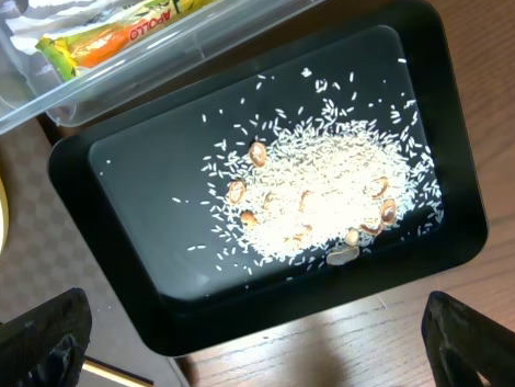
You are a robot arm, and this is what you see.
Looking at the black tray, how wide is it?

around 0.195 m

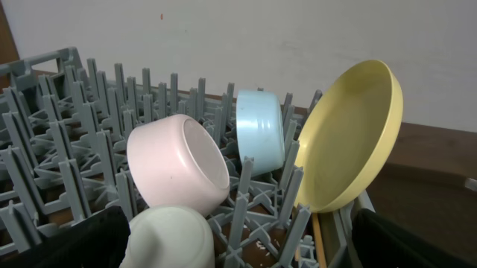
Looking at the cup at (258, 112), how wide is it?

around 0.052 m

